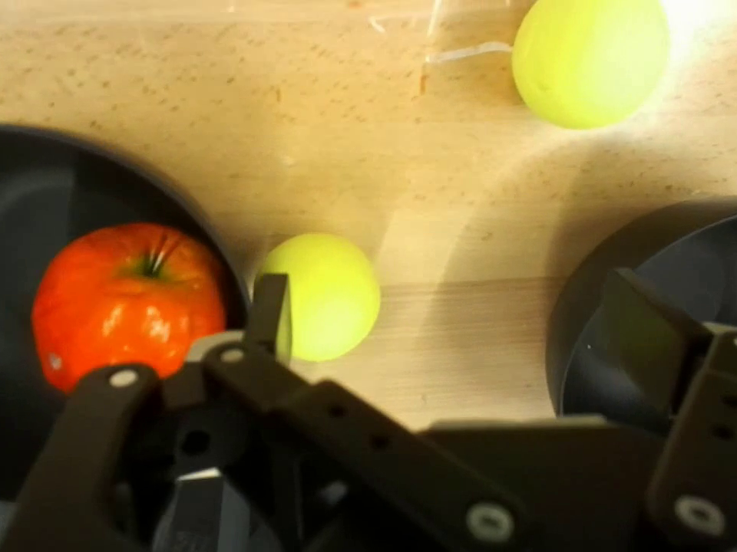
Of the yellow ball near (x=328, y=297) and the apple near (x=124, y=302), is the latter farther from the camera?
no

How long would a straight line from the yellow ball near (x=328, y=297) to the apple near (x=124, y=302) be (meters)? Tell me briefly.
Roughly 0.081 m in a straight line.

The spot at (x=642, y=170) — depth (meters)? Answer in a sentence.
I'd say 0.294 m.

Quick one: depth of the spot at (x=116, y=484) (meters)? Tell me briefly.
Around 0.081 m.

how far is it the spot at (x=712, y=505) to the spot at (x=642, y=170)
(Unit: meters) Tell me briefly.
approx 0.261 m

